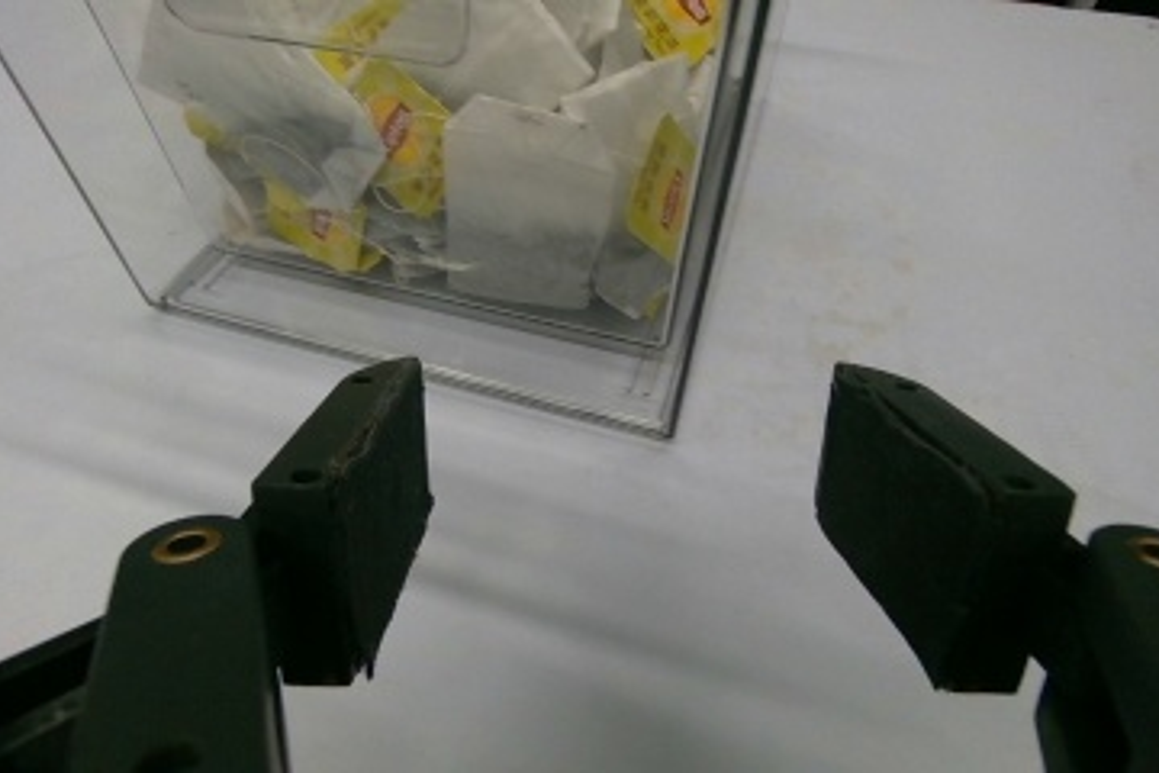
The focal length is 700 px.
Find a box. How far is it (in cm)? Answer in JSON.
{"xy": [394, 178], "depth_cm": 17.1}
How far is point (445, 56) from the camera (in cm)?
15.0
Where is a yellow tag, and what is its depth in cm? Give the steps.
Location: (658, 201)
Edge pixels: (651, 246), (673, 119)
Apparent size = sqrt((673 - 651)^2 + (246 - 119)^2) = 129 px
Physical size ≈ 2.8 cm
Distance from the camera = focal length * physical size / apparent size = 700 * 2.8 / 129 = 15.2 cm
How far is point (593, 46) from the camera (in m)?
0.147
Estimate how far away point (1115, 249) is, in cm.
22.5
